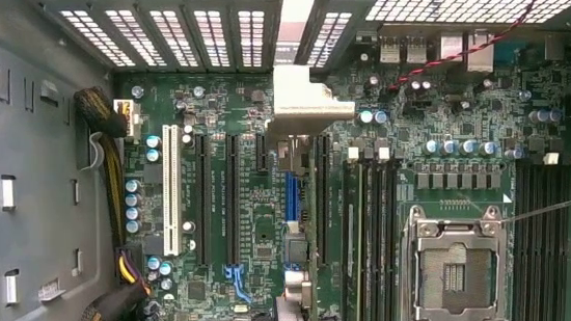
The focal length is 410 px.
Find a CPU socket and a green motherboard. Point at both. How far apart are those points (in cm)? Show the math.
CPU socket: at (453, 258), depth ≈ 28.7 cm
Green motherboard: at (386, 163), depth ≈ 27.5 cm
Offset in the image plane ≈ 8.2 cm
Depth offset = 28.7 − 27.5 = 1.2 cm
Straight-line distance = √(offset in the image plane² + depth offset²) = √(8.2² + 1.2²) = 8.3 cm
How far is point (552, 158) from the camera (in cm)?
27.0
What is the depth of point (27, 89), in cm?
17.6
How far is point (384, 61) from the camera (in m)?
0.267
